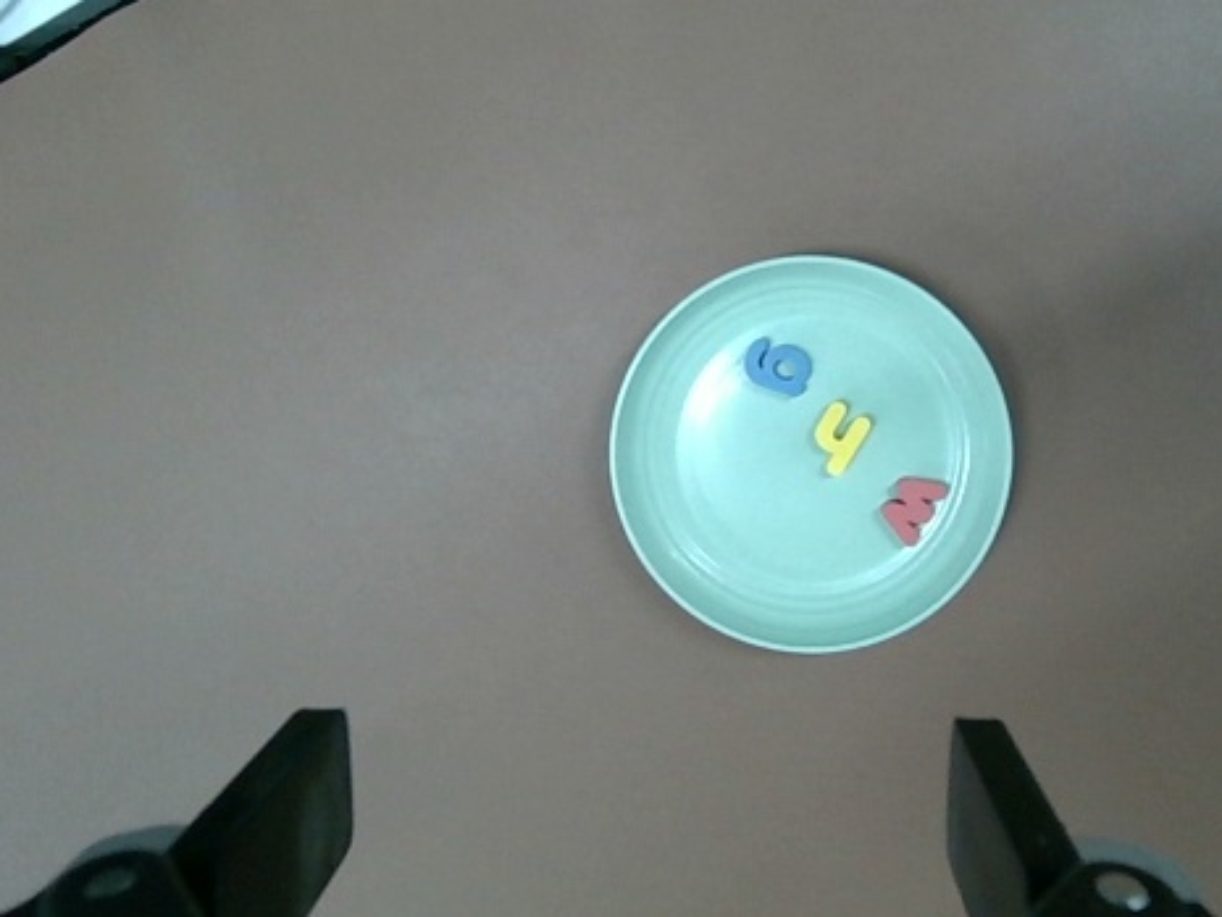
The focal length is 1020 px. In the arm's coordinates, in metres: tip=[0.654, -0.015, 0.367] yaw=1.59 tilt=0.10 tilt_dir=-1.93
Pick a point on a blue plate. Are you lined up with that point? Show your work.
Blue plate: at (810, 432)
Going straight down, the gripper lands at: (762, 466)
Error right in the image ≈ 0.025 m
Error up in the image ≈ 0.018 m
Image right, in the arm's axes = (cos(yaw), sin(yaw)) = (cos(1.59), sin(1.59)) = (-0.019, 1.000)
Image up, in the arm's axes = (-sin(yaw), cos(yaw)) = (-1.000, -0.019)
Move = error right * image right + error up * image up = 0.025 * (-0.019, 1.000) + 0.018 * (-1.000, -0.019) = (-0.018, 0.025) m
New position = tip + move = (0.654, -0.015) + (-0.018, 0.025) = (0.636, 0.010) m
Distance to move = sqrt((-0.018)^2 + 0.025^2) = 0.031 m
Lined up (within 0.02 m)? 0.031 >= 0.02, so no
